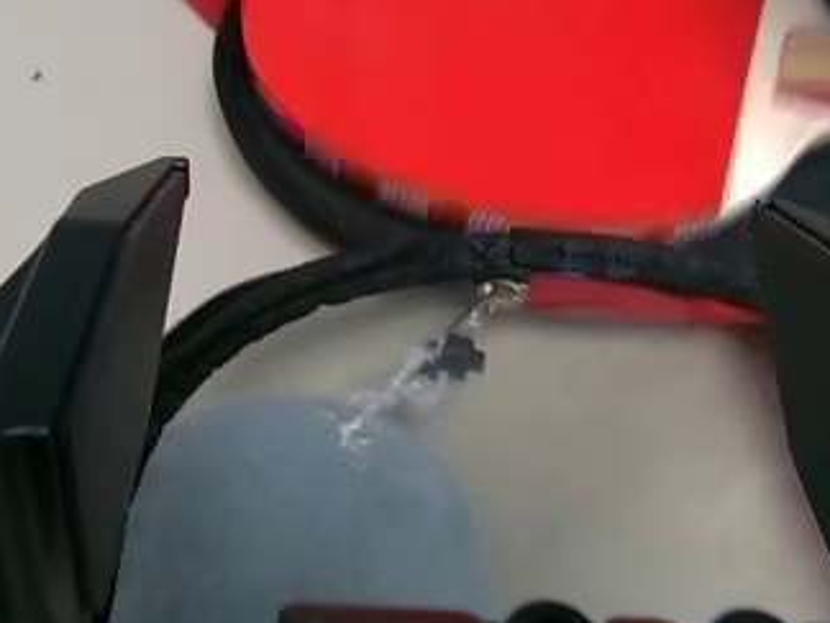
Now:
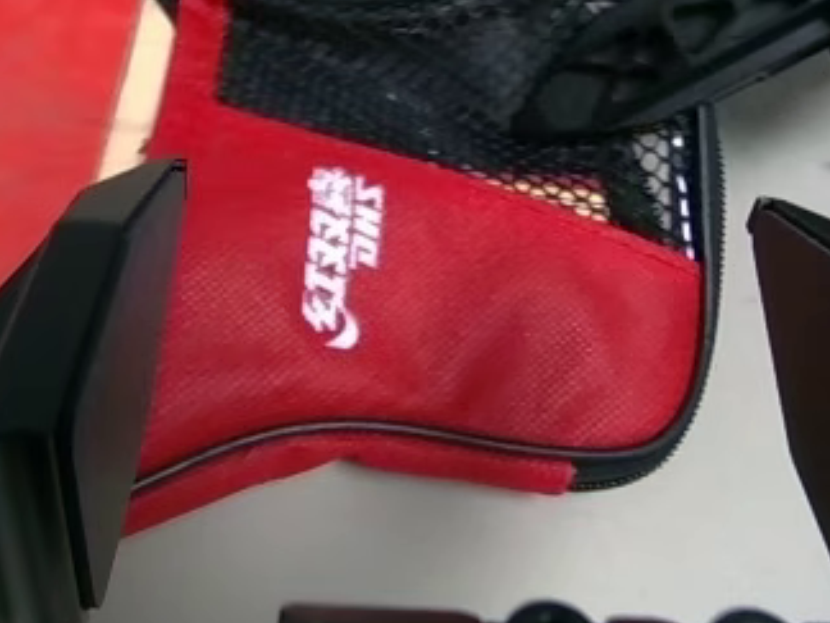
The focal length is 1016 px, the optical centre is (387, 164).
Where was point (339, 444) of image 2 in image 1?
out of view
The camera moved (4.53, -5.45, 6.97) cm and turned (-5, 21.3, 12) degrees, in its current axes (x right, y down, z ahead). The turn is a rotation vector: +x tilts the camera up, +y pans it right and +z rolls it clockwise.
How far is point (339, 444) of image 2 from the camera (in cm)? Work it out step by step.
Same point in image 1: out of view, so can't triangulate
Depth by eye ≈ 19.5 cm
